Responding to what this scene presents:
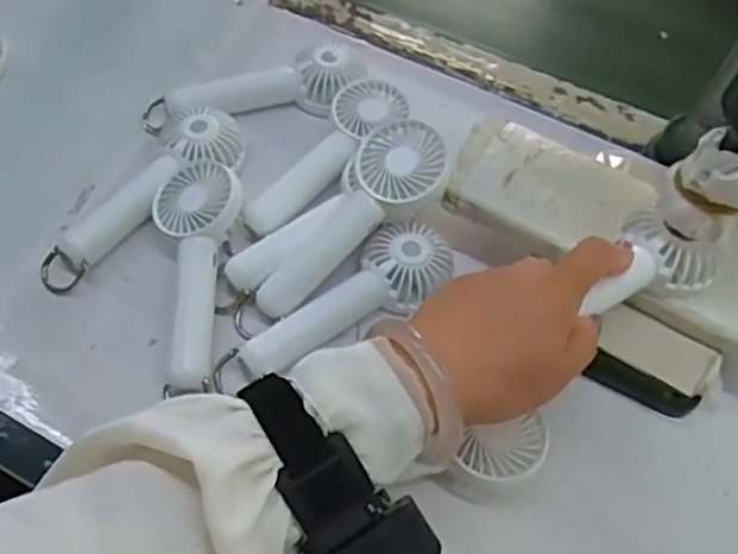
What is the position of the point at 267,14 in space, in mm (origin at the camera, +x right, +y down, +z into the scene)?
(-83, -216, 607)

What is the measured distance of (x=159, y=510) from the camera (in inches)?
11.34

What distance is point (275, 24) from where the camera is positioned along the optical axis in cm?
60.3

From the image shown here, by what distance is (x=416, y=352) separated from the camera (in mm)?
335

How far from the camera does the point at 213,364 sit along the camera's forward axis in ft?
1.407

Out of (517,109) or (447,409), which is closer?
(447,409)

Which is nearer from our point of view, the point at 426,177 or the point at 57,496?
the point at 57,496

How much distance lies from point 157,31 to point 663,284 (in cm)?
42.0

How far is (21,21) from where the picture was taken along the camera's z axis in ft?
1.822

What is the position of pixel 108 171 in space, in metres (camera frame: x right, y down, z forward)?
(-0.182, -0.074, 0.508)

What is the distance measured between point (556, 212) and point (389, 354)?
17.9cm

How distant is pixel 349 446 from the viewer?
31.2cm

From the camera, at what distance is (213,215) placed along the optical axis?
1.485 ft

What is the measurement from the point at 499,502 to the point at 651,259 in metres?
0.157

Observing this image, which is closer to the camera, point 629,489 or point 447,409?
point 447,409

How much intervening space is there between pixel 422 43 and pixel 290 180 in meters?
0.191

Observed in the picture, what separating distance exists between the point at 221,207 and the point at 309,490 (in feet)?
0.684

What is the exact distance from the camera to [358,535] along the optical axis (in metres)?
0.332

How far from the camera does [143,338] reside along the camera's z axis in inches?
17.38

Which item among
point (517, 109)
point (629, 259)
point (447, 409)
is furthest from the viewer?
point (517, 109)

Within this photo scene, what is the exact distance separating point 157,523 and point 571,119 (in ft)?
1.404

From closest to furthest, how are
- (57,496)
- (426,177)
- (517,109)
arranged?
(57,496), (426,177), (517,109)

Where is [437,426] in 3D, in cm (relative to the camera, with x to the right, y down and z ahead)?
(3.0, 6.6, 33.0)
